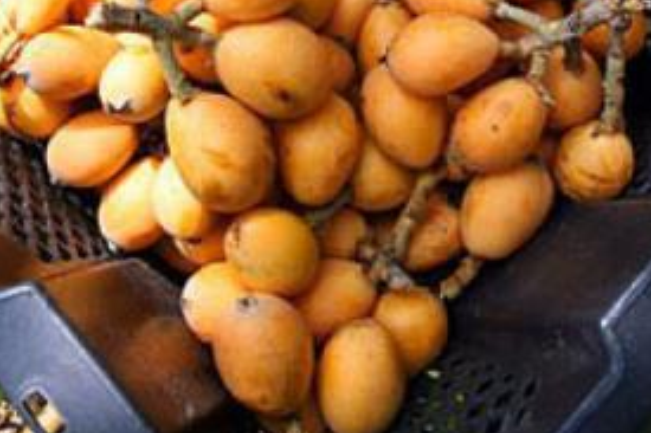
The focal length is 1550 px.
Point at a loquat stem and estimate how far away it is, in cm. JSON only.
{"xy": [159, 36], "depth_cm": 59.6}
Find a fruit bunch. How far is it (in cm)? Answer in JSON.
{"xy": [259, 22], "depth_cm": 61.1}
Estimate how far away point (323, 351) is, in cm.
62.0
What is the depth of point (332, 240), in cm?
64.7
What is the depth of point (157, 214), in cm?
63.9
